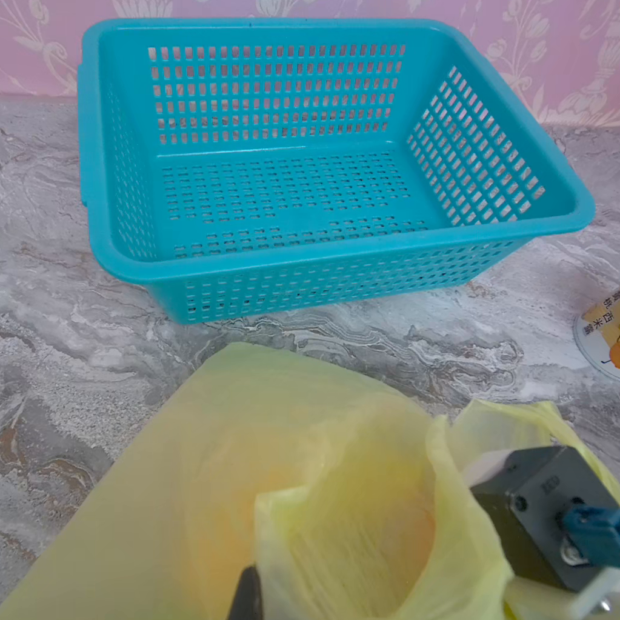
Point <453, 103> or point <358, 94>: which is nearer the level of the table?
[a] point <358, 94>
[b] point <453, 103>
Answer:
a
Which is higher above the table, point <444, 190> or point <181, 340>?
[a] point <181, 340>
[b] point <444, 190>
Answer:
b
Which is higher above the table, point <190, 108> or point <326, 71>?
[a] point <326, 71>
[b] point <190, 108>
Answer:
a
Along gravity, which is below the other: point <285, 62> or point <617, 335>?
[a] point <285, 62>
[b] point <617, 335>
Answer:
b
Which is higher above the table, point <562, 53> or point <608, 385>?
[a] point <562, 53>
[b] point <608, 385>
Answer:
a
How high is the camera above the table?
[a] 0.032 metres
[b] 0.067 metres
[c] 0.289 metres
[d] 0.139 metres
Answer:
c
